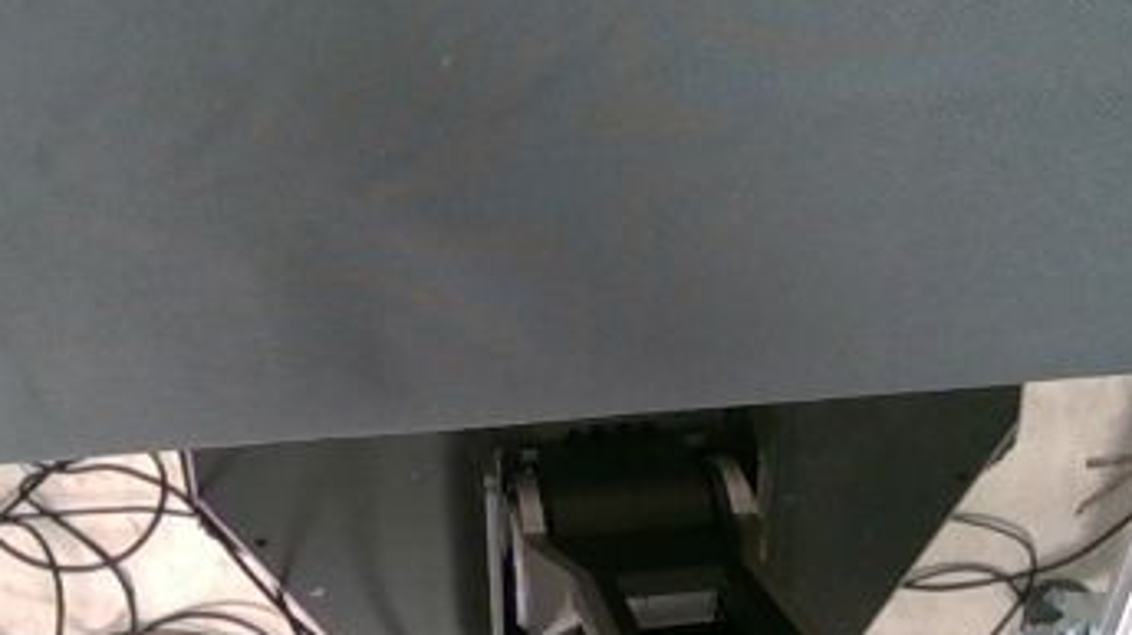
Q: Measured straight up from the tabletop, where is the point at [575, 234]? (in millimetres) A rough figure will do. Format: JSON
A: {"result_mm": 0}
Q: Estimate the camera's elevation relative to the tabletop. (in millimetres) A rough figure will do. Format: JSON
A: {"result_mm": 212}
